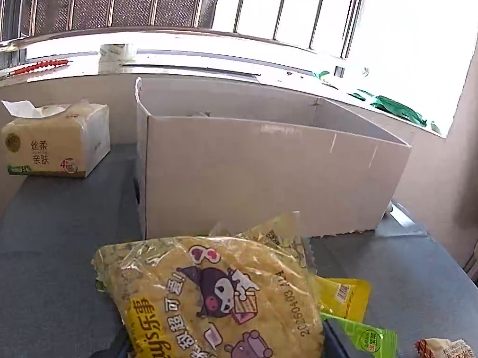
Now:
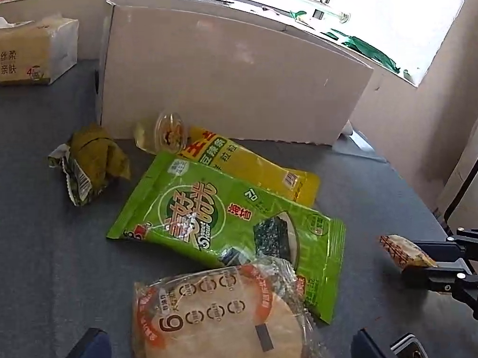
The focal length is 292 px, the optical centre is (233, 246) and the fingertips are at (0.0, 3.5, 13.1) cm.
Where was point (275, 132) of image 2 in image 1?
[320, 227]
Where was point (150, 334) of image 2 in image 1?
out of view
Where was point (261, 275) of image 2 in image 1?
out of view
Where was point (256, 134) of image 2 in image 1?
[302, 232]
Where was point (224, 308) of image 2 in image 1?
out of view
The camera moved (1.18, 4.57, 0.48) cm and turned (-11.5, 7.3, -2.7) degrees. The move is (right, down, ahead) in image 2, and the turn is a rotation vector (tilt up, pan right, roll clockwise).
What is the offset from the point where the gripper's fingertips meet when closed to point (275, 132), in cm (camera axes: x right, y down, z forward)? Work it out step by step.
Same point in image 1: (320, 227)
Lens distortion: too large to triangulate
Depth ~ 29.5 cm
Right of the camera ~ 4.5 cm
Down from the camera ~ -12.3 cm
Offset = (right, down, depth) - fingertips = (4.5, -12.3, 29.5) - (0.0, 3.5, 13.1) = (4.5, -15.8, 16.4) cm
Is that point where the fingertips would close? no
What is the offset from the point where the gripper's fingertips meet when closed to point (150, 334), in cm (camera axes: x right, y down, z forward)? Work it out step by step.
Same point in image 1: out of view, so can't triangulate
Depth ~ 12.1 cm
Right of the camera ~ -3.7 cm
Down from the camera ~ 3.9 cm
Offset = (right, down, depth) - fingertips = (-3.7, 3.9, 12.1) - (0.0, 3.5, 13.1) = (-3.7, 0.4, -1.0) cm
Is that point where the fingertips would close? maybe
